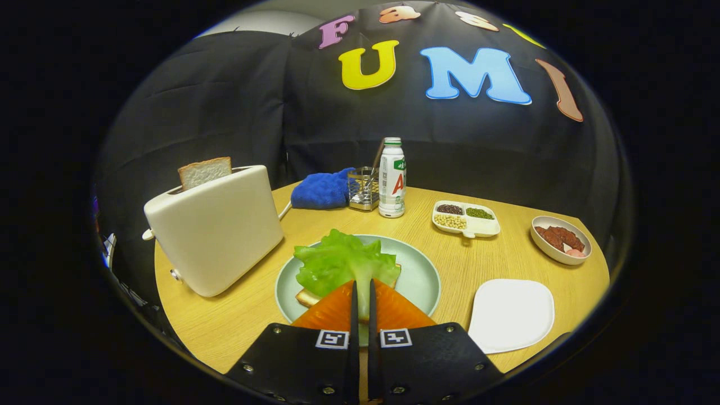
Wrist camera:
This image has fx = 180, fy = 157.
I'm wondering how far the leafy greens @ <342, 261> is from the cream toaster @ <216, 228>.
(1) 34.6 centimetres (2) 24.2 centimetres (3) 16.9 centimetres (4) 49.5 centimetres
3
How far back from the lens is the surface at <222, 273>?
(1) 24.7 centimetres (2) 17.6 centimetres
2
Relative to the camera, is the surface at <284, 203> farther off than the cream toaster @ <216, 228>?
(1) No (2) Yes
2
Give me the depth of the blue cloth @ <323, 189>.
(1) 27.9 centimetres (2) 47.3 centimetres
2
If I'm looking through this camera, how far away is the white bottle @ <392, 179>?
(1) 39.4 centimetres (2) 19.1 centimetres
1
